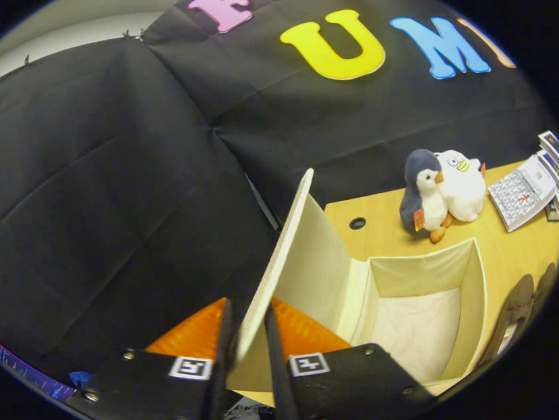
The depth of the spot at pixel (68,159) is 39 centimeters.
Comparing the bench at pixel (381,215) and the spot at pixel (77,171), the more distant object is the bench at pixel (381,215).
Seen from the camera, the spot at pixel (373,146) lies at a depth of 74 centimeters.
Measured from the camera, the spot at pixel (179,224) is 68 centimeters away.
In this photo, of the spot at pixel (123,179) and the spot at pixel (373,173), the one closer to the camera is the spot at pixel (123,179).
